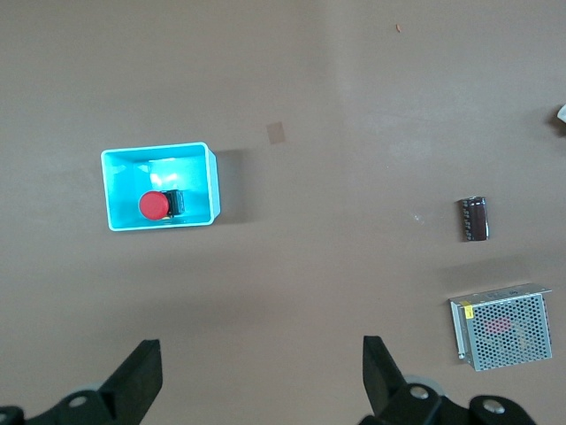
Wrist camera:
Input: Give me the depth of the point at (231,171).
Output: ~516 mm
Input: What is the true 3D distance from the point at (245,297) to the point at (245,125)?
Output: ~261 mm
Input: From this vantage point, how far off is the point at (245,297)?
Output: ~530 mm
Input: How far is the point at (478,75) from where the picture was taken?
Output: ~490 mm
Input: the depth at the point at (307,169)?
Output: ~511 mm
Input: The point at (253,128) is how far from the camera?
Output: ~509 mm
Input: Camera distance of the point at (56,45)?
Output: ~510 mm
Input: The point at (56,45) to the point at (478,75), how far?
Output: ~624 mm
